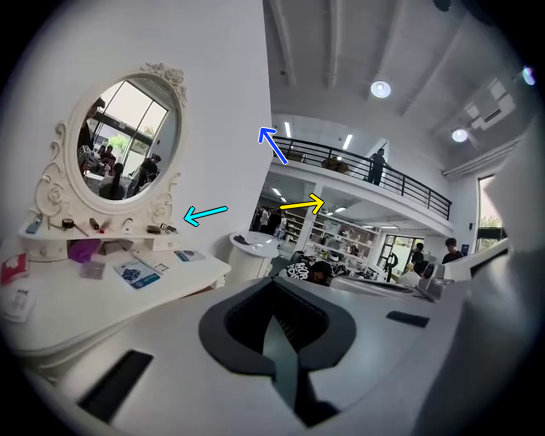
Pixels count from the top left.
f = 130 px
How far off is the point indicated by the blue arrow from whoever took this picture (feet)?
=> 4.4
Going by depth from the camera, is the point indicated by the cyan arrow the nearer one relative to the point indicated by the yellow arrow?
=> Yes.
